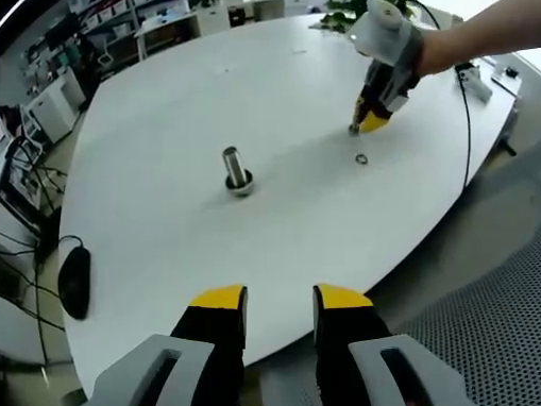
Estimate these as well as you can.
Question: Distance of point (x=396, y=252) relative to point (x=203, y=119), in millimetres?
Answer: 392

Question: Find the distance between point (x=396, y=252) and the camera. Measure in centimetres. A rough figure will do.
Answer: 23

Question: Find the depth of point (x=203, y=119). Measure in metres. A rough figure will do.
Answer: 0.40

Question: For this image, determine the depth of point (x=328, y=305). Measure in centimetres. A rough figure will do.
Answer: 9

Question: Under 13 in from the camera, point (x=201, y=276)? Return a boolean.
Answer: true

